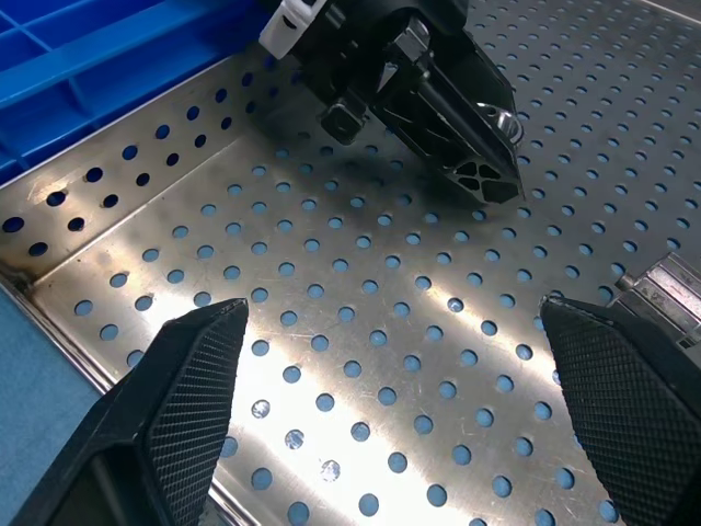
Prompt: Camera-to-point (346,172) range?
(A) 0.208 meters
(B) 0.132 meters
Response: (A) 0.208 meters

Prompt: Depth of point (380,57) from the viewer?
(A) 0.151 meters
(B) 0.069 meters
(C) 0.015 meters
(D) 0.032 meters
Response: (A) 0.151 meters

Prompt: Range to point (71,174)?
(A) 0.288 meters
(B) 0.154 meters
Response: (B) 0.154 meters

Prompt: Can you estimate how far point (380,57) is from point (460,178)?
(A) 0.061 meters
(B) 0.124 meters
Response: (A) 0.061 meters

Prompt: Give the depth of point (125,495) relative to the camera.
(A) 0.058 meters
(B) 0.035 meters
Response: (A) 0.058 meters

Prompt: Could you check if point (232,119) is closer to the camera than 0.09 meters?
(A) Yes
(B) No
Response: (B) No

